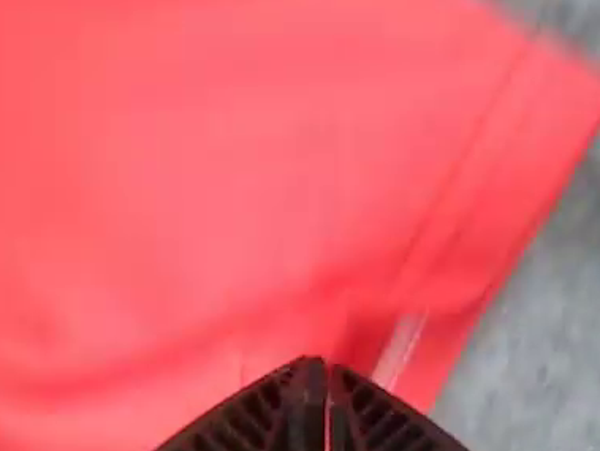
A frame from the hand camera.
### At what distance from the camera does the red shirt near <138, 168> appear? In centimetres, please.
18.0 centimetres

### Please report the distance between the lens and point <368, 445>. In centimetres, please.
10.9 centimetres

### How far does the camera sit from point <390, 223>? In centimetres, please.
16.7 centimetres

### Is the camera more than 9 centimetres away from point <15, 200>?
Yes

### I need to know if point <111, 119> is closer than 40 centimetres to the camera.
Yes

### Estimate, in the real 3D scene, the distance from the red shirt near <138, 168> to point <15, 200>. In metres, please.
0.031 metres

